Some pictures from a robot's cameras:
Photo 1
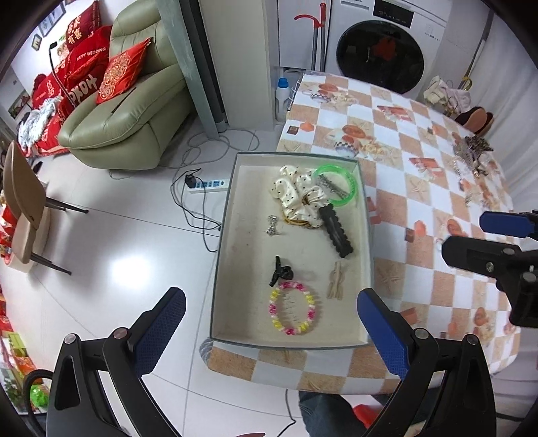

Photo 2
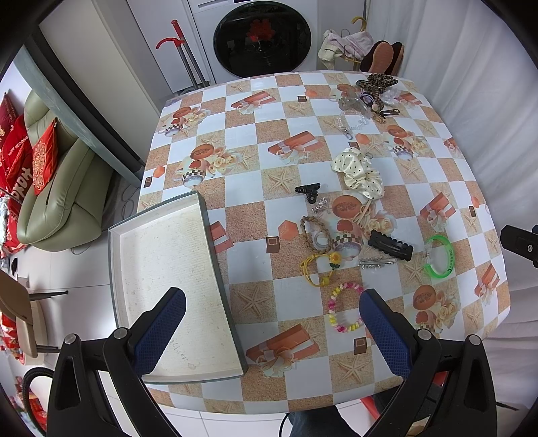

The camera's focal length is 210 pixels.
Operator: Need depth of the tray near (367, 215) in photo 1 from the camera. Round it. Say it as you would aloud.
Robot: twenty-nine centimetres
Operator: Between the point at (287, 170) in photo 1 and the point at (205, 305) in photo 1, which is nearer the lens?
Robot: the point at (287, 170) in photo 1
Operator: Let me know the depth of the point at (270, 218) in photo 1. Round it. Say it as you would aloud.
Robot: thirty-two centimetres
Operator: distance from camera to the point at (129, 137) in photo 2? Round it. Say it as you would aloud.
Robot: eighty-two centimetres
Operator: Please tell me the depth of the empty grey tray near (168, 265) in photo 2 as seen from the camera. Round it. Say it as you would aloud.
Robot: thirty-one centimetres
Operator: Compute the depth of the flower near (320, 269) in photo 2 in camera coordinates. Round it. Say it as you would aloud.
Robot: thirty centimetres
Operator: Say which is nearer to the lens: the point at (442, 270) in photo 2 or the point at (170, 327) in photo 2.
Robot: the point at (170, 327) in photo 2
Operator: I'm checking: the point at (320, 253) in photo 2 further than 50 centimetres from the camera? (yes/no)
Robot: no
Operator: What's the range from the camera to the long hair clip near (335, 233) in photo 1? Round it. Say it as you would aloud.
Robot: twenty-nine centimetres
